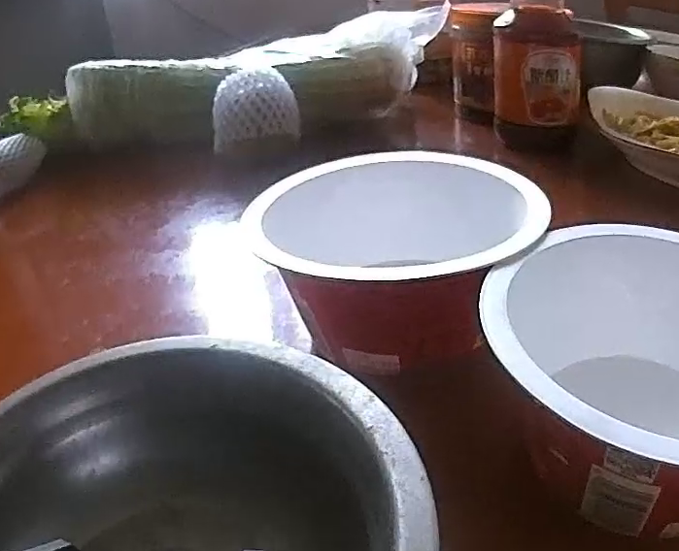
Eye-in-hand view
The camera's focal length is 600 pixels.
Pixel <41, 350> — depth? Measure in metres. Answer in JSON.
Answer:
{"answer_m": 0.260}
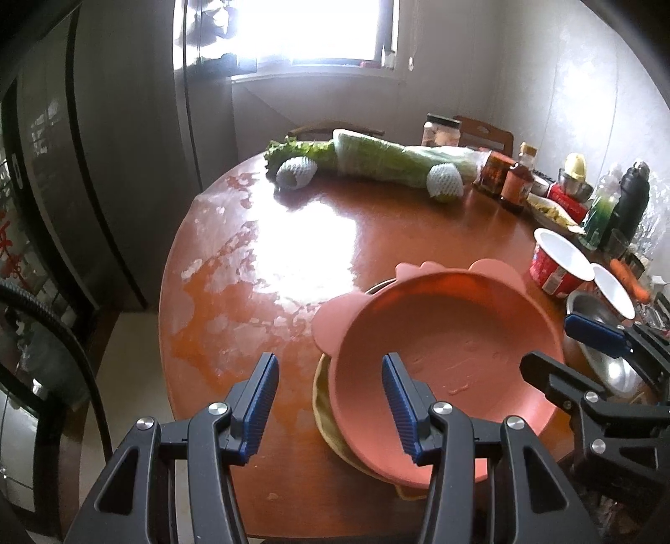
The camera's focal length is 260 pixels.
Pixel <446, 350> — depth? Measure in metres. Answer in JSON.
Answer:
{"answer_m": 0.158}
